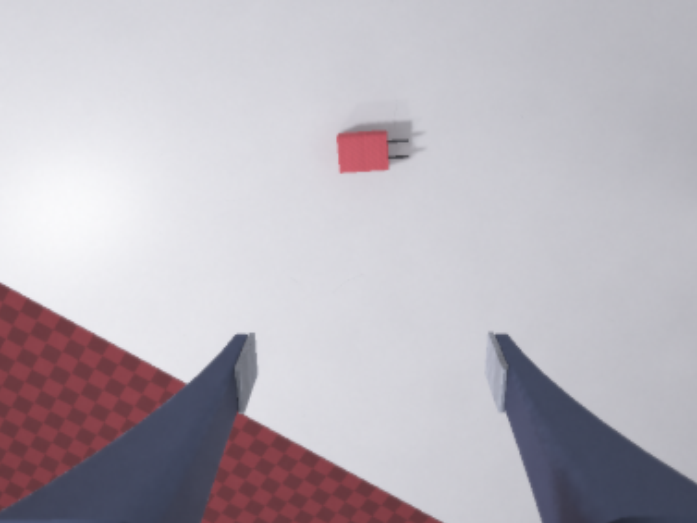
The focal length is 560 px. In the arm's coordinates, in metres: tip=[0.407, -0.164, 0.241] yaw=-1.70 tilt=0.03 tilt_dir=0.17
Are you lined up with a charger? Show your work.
Charger: pixel (365, 150)
Going straight down, the gripper lands at: (374, 165)
Offset right in the picture ≈ -0.007 m
Offset up in the picture ≈ 0.011 m
Picture right, in the arm's axes = (cos(yaw), sin(yaw)) = (cos(-1.70), sin(-1.70)) = (-0.129, -0.992)
Picture up, in the arm's axes = (-sin(yaw), cos(yaw)) = (0.992, -0.129)
Move = offset right × picture right + offset up × picture up = -0.007 × (-0.129, -0.992) + 0.011 × (0.992, -0.129) = (0.012, 0.006) m
New position = tip + move = (0.407, -0.164) + (0.012, 0.006) = (0.419, -0.158) m
Length of the move = √(0.012² + 0.006²) = 0.013 m
Lined up (within 0.02 m)? 0.013 < 0.02, so yes
